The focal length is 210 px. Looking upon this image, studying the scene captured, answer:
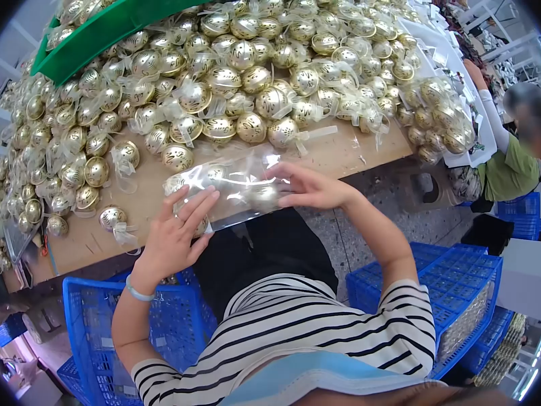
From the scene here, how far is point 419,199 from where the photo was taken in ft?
3.884

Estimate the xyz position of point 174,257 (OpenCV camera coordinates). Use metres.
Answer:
(-0.145, 0.081, 0.282)

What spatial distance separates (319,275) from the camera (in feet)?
1.603

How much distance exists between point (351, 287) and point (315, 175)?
108.5 centimetres

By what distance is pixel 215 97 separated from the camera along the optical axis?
1.029 ft

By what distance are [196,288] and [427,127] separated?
0.828 metres

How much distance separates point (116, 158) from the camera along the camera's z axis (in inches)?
11.54

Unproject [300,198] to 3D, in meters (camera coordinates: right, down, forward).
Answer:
(0.048, -0.007, 0.329)

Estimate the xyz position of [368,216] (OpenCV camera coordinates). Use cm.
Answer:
(17.7, 2.3, 34.2)

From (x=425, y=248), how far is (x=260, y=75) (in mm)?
1364

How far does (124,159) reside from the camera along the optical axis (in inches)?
11.74

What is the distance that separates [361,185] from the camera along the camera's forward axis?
124.8 centimetres

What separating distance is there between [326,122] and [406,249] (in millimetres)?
307

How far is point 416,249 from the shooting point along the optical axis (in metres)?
1.099

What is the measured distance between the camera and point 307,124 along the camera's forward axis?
0.363 meters

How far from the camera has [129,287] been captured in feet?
0.857

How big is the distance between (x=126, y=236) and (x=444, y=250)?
150.1cm

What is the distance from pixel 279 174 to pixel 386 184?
121.7 cm
